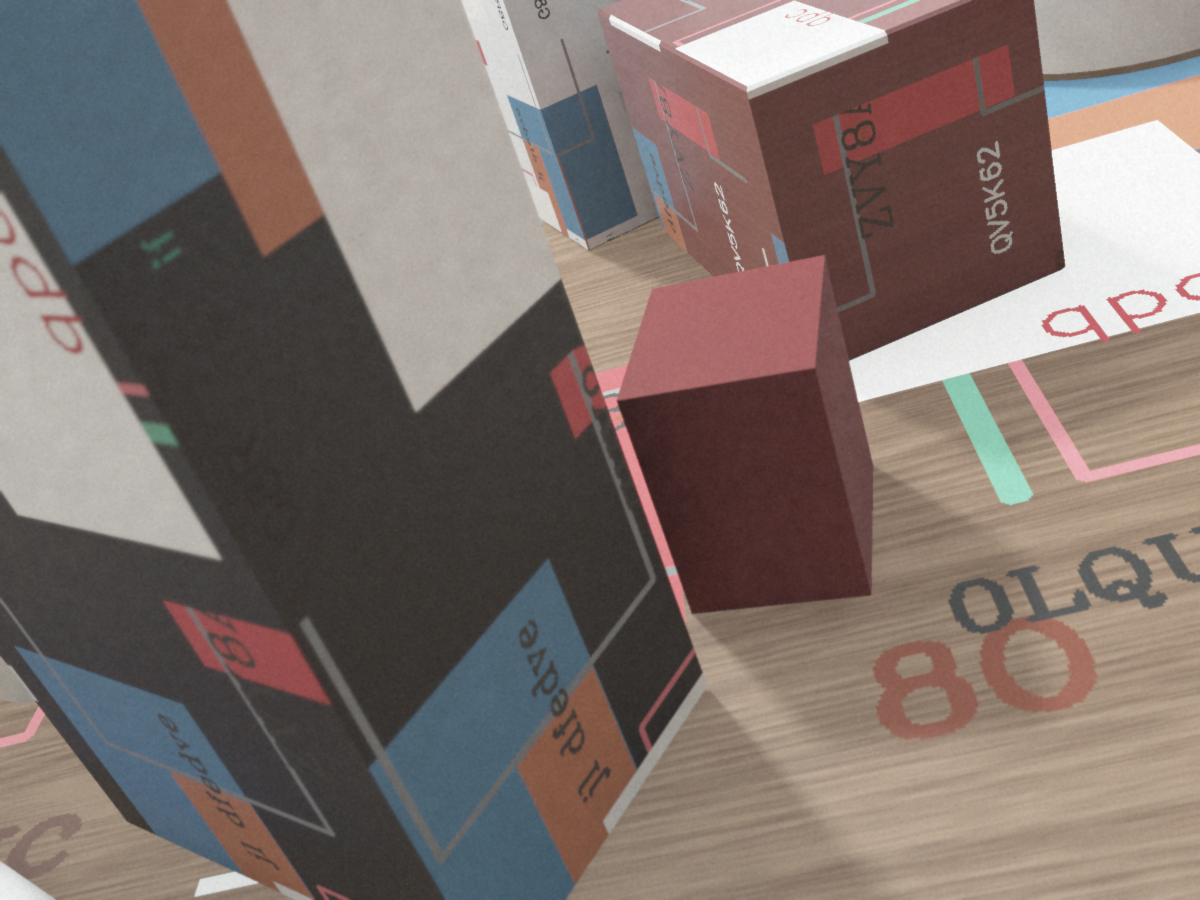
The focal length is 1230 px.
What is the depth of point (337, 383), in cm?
14.5
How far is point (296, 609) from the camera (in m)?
0.143
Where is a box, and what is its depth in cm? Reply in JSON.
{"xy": [849, 145], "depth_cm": 27.1}
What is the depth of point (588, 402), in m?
0.185
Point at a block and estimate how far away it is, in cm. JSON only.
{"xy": [753, 438], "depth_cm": 21.2}
